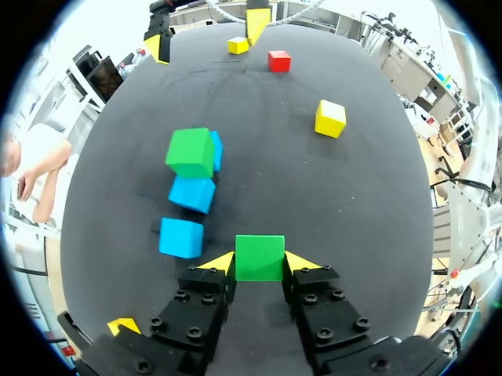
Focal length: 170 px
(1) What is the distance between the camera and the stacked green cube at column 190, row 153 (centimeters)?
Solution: The stacked green cube at column 190, row 153 sits about 10.9 centimeters away.
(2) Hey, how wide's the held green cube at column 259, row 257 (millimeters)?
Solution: 31 millimeters
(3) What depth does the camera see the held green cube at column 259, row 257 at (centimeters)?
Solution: Approximately 9.9 centimeters.
